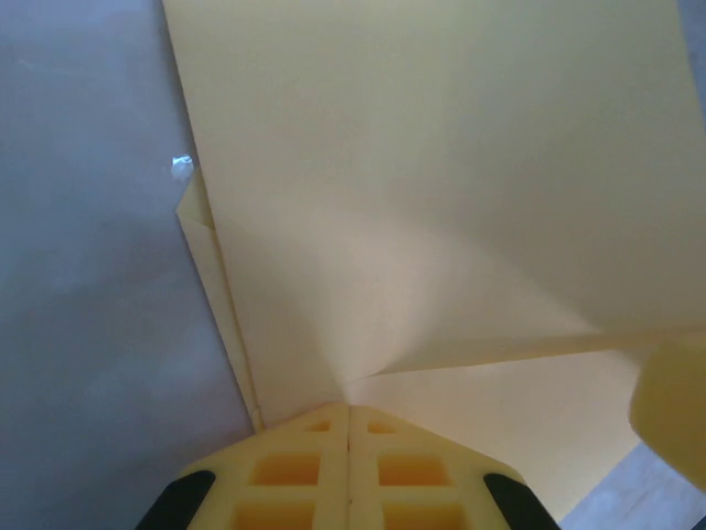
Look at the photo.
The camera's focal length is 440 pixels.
Q1. Out of the point at (151, 106) and the point at (425, 403), which one is the farther away?
A1. The point at (425, 403).

Q2. Length of the straight line joining the point at (263, 400) and the point at (425, 403)? I need it in centimeters.
A2. Approx. 4.3 cm.

Q3. How far into the scene is the point at (275, 315), counting from the camera? I need it in centimeters.
A3. Approx. 8.0 cm.

Q4. What's the distance to the point at (263, 400) from the camera position? I need it in centimeters.
A4. Approx. 8.3 cm.

Q5. At what distance from the camera does the point at (298, 142) appear? I need it in centimeters.
A5. Approx. 7.6 cm.

Q6. Estimate how far from the lens the point at (182, 292) is. I need it in centimeters.
A6. Approx. 7.2 cm.

Q7. Straight-line distance, the point at (151, 106) to the point at (298, 142)? I need it in centimeters.
A7. Approx. 2.4 cm.

